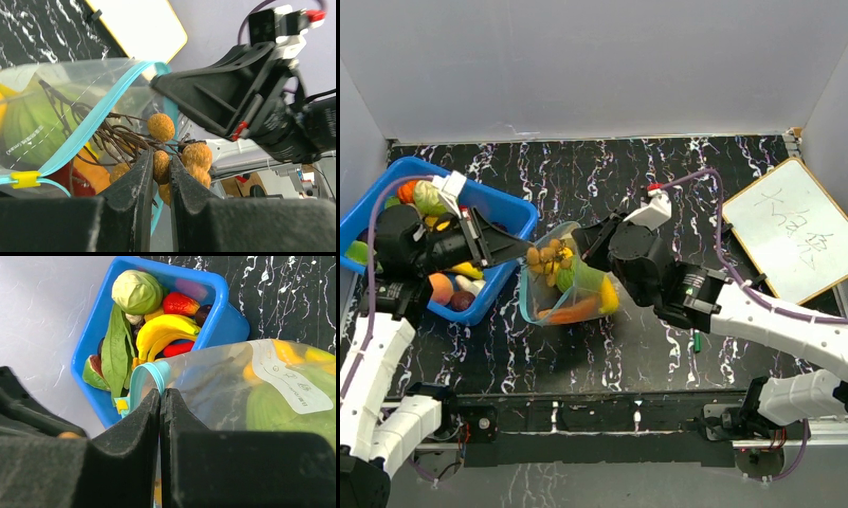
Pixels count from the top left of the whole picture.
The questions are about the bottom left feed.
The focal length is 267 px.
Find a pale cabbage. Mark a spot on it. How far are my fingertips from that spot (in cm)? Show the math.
Where the fingertips would meet: pixel (161, 394), depth ~ 14.9 cm
Pale cabbage: pixel (138, 292), depth ~ 49.6 cm
Ahead = object depth - fingertip depth = 49.6 - 14.9 = 34.7 cm
Right of the fingertips ~ -6.4 cm
Down from the fingertips ~ -14.9 cm
Distance = sqrt(ahead**2 + right**2 + down**2) = sqrt(34.7**2 + (-6.4)**2 + (-14.9)**2) = 38.3 cm
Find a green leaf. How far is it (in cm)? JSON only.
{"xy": [116, 351], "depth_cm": 55.2}
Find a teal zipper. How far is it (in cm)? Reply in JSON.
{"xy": [152, 374], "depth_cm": 15.1}
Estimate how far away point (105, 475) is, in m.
0.046
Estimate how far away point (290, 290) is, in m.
0.414
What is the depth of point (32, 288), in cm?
61.9
